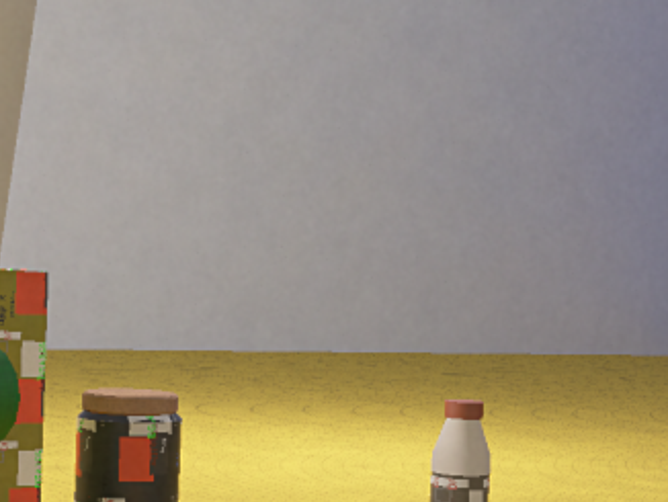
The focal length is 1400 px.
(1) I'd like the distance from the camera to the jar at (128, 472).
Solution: Roughly 108.2cm
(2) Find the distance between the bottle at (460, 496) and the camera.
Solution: Roughly 104.4cm
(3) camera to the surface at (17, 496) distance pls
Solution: Roughly 94.8cm
